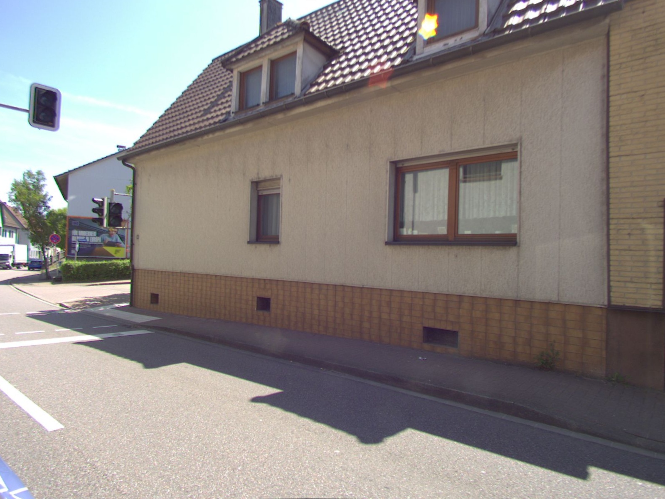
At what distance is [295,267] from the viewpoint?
27.8 feet

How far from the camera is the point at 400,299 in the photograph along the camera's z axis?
6.98 m

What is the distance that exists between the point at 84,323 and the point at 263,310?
4327mm

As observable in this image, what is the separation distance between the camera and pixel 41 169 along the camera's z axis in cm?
2724

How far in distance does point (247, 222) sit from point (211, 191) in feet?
5.37

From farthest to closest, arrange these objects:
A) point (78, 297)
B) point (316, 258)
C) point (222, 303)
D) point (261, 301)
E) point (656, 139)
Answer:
point (78, 297) → point (222, 303) → point (261, 301) → point (316, 258) → point (656, 139)

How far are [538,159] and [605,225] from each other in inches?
46.1

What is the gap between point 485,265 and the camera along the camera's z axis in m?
6.12

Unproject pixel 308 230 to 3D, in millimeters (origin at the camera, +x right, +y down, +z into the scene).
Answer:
(-493, -378, 8271)

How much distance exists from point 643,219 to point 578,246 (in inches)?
28.0

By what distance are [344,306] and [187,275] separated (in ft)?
17.2

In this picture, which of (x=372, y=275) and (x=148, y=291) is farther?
(x=148, y=291)

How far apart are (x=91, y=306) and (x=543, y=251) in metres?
12.7

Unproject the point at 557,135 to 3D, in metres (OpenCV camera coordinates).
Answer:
(2.96, -1.45, 5.59)

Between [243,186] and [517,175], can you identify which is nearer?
[517,175]

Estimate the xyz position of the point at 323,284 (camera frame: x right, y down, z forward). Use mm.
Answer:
(-183, 655, 8025)

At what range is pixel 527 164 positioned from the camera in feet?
19.0

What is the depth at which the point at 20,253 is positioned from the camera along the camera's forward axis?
5831 centimetres

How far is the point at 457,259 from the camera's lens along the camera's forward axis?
6.36m

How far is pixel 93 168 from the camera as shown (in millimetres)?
28409

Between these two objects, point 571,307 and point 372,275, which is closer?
point 571,307

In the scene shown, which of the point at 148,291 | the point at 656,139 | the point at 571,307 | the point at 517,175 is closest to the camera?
the point at 656,139

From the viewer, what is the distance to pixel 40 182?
26.8 metres
